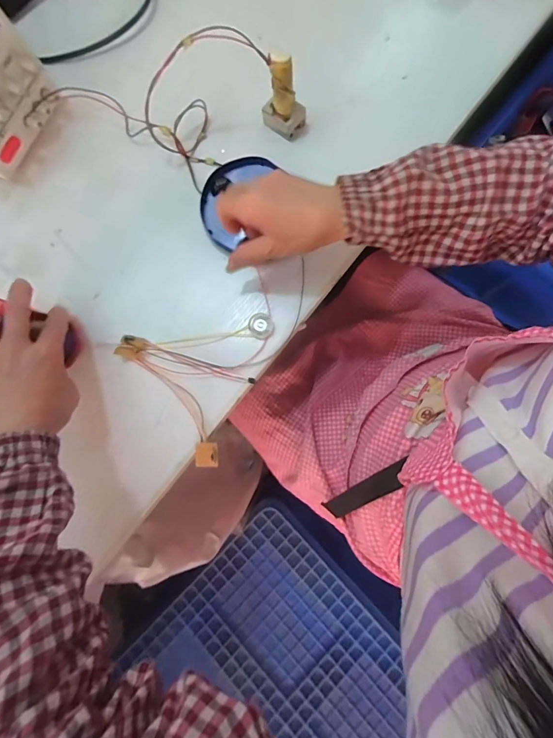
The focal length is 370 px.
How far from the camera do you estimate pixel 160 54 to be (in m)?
0.43

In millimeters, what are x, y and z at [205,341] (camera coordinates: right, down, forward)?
(-74, -33, 404)

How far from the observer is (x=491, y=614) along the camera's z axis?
17.9 cm

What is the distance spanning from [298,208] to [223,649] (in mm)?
747

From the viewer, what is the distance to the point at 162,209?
427 millimetres

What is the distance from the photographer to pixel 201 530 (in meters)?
0.63

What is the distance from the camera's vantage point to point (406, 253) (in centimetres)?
31.8

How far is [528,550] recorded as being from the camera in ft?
0.58

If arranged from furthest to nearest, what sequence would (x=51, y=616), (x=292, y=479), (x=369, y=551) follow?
(x=292, y=479) → (x=369, y=551) → (x=51, y=616)

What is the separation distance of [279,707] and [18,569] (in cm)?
65.5

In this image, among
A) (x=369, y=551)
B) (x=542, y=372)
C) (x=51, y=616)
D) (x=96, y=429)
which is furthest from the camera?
(x=369, y=551)

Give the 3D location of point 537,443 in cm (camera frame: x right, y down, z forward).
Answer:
(17.3, 4.7, 24.0)

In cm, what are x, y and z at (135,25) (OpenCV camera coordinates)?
(-18.0, -44.1, 44.0)

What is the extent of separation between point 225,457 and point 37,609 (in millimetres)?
513

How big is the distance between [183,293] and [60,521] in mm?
242

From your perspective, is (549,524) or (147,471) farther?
(147,471)

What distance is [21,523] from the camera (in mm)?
266

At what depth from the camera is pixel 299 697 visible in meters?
0.70

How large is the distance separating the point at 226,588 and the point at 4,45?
32.41 inches

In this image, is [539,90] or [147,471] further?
[539,90]

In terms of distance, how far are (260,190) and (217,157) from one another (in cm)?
17.2

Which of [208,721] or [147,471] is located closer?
[208,721]

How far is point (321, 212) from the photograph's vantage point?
29.7cm
